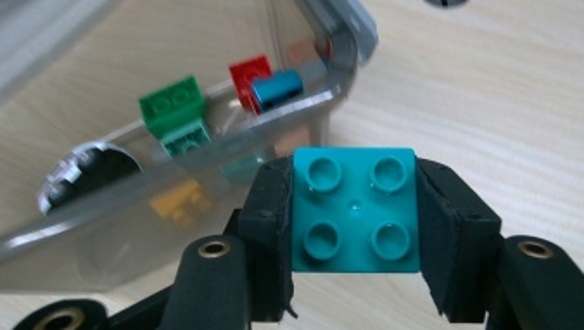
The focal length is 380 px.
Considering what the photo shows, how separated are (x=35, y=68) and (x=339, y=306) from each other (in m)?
0.36

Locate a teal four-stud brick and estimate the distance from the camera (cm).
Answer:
(355, 213), 8.6 cm

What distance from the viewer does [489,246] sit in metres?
0.07

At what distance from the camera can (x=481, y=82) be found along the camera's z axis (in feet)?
0.96

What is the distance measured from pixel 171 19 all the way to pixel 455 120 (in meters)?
0.28

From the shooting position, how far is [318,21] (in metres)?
0.17

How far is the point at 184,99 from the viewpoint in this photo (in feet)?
0.98

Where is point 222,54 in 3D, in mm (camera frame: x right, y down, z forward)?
(-63, -101, 349)

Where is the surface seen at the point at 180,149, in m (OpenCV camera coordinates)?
(-0.081, -0.011, 0.283)

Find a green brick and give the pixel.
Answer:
[171,109]

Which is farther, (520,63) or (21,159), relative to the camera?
(21,159)

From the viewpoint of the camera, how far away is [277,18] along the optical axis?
24.9 centimetres

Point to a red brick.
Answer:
(249, 73)

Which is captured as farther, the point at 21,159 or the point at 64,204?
the point at 21,159

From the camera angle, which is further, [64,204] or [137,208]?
[64,204]

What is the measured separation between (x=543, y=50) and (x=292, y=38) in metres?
0.22

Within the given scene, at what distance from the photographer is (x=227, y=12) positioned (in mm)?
366

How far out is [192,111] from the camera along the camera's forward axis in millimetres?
294

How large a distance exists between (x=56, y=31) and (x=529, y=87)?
0.44 m

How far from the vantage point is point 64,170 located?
0.875ft
